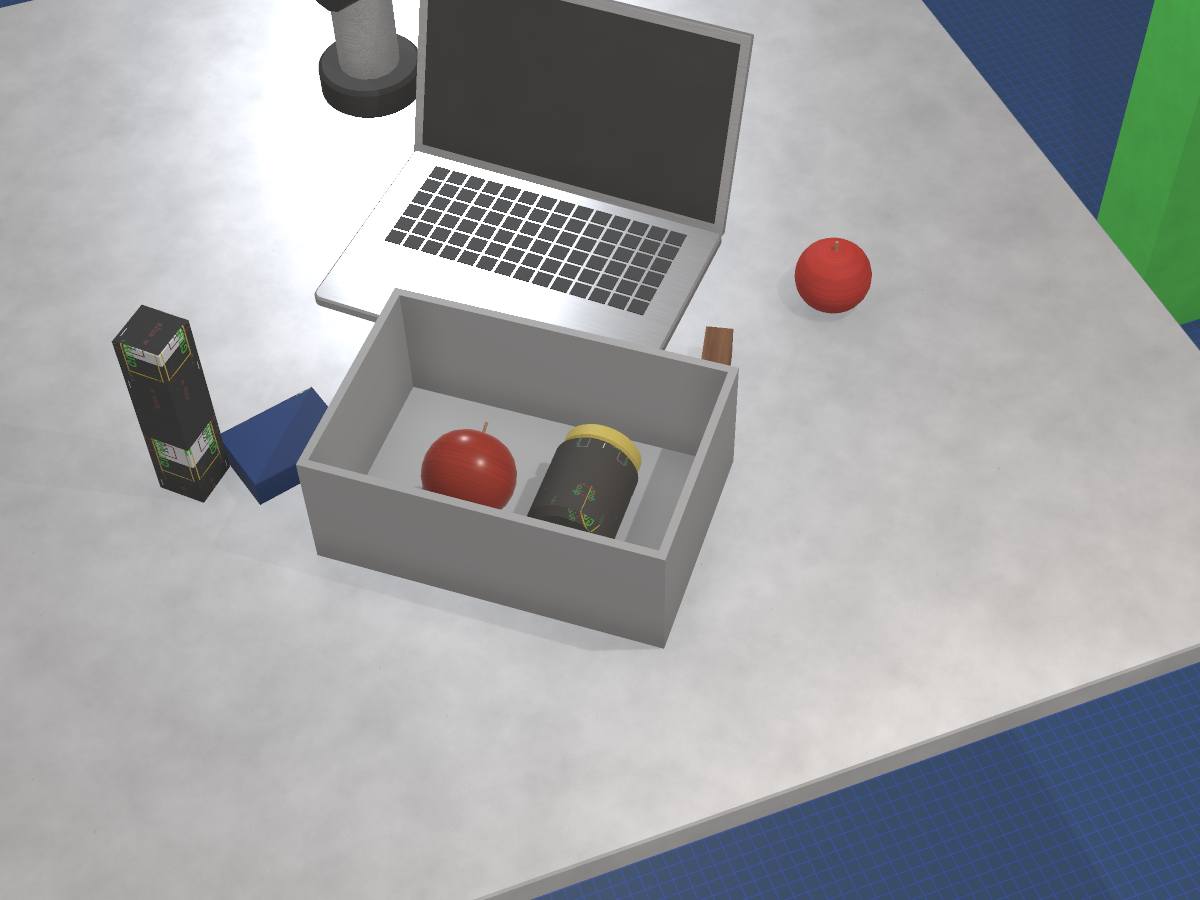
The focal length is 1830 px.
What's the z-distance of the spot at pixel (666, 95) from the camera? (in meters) 1.67
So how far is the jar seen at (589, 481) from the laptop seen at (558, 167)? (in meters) 0.42
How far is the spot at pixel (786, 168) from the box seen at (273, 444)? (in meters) 0.59
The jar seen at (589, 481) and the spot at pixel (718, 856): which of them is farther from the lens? spot at pixel (718, 856)
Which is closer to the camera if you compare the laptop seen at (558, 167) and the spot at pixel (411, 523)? spot at pixel (411, 523)
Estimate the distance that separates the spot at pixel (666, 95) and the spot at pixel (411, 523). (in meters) 0.50
